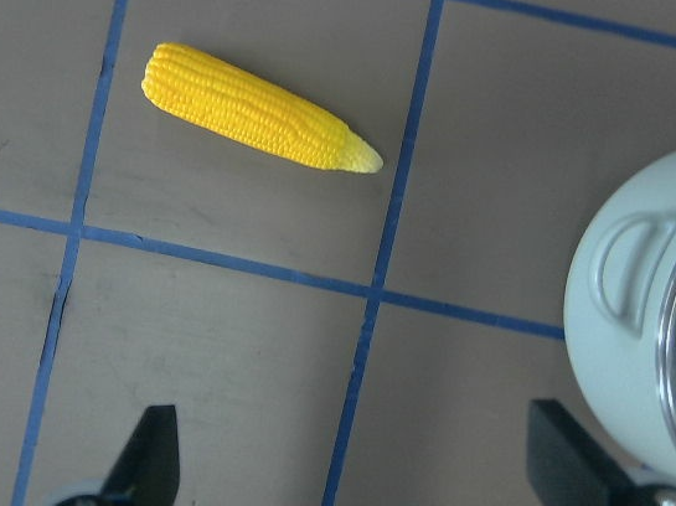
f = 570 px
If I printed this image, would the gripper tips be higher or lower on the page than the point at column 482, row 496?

higher

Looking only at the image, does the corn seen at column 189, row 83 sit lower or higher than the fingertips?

higher

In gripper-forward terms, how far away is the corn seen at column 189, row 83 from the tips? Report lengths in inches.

9.9 in

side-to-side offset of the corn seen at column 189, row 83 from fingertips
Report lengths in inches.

left 3.6 in

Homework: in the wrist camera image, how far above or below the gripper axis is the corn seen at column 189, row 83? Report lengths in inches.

up 4.7 in

